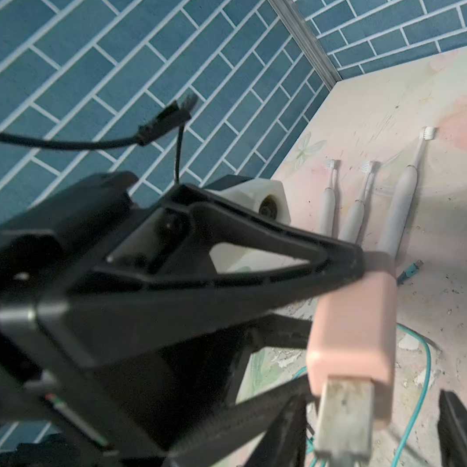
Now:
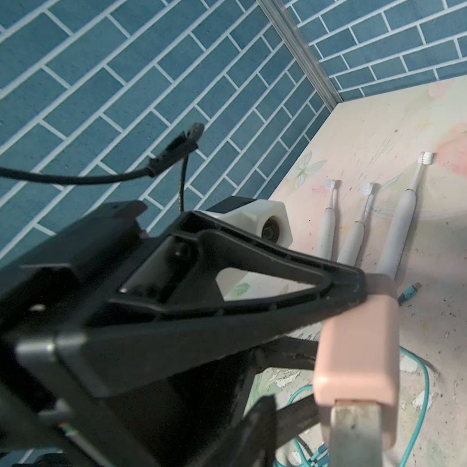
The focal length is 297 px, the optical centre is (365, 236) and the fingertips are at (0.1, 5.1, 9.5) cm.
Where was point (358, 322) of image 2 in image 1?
[354, 298]
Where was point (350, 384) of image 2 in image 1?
[343, 360]
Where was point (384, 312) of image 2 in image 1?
[381, 288]
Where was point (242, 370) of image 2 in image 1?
[237, 348]
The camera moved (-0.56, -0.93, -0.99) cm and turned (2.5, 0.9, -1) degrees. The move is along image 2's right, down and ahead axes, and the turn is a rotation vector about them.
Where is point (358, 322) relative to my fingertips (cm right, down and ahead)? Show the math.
Match in image 1: (354, 298)
Lens distortion: small, but non-square pixels can throw off triangulation
Depth by eye ≈ 10.3 cm
Right of the camera ≈ -0.2 cm
Down from the camera ≈ 2.8 cm
Offset = (right, down, depth) - fingertips = (-0.2, 2.8, 10.3) - (0.1, 5.1, 9.5) = (-0.3, -2.3, 0.8) cm
Between the fingers? no
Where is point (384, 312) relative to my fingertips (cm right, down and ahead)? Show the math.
Match in image 1: (381, 288)
Lens distortion: small, but non-square pixels can throw off triangulation
Depth by eye ≈ 10.5 cm
Right of the camera ≈ 0.7 cm
Down from the camera ≈ 2.5 cm
Offset = (right, down, depth) - fingertips = (0.7, 2.5, 10.5) - (0.1, 5.1, 9.5) = (0.6, -2.6, 1.0) cm
Between the fingers? no
